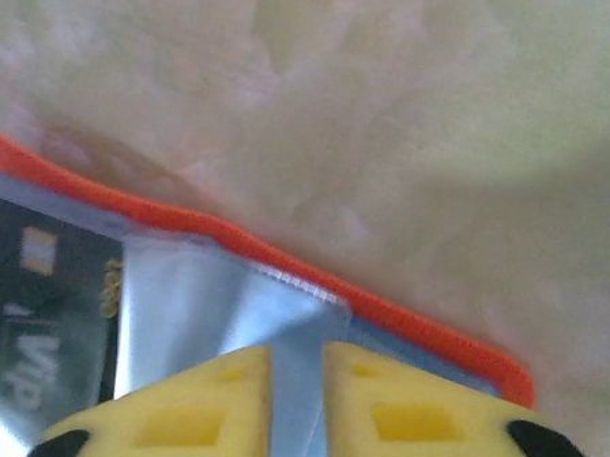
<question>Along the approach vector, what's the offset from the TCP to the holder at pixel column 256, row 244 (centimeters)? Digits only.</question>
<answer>3.0</answer>
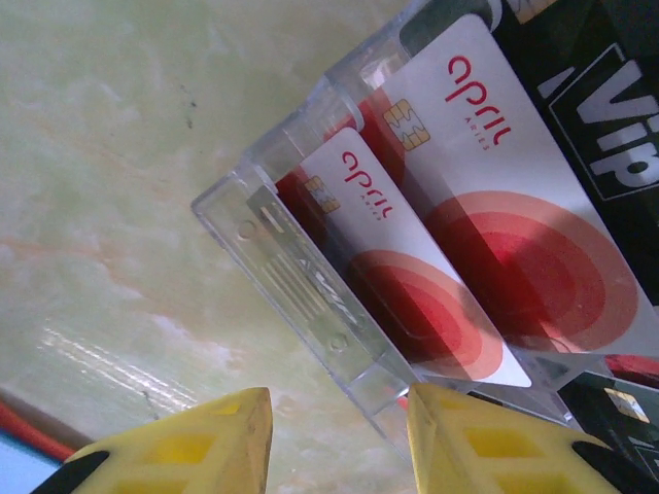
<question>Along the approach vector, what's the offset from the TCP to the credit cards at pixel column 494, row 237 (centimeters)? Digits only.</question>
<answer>2.1</answer>
